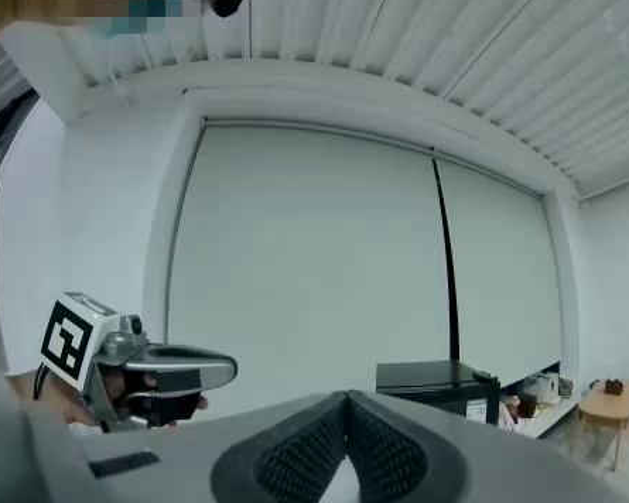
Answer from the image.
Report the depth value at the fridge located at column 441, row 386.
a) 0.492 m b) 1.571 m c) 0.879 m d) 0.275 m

a

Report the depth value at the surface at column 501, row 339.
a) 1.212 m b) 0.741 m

a

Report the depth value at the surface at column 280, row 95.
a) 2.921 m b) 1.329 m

b

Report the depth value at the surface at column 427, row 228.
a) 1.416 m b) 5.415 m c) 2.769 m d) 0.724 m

a

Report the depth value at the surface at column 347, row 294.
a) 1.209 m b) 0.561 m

a

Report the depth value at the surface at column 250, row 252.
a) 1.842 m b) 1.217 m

b

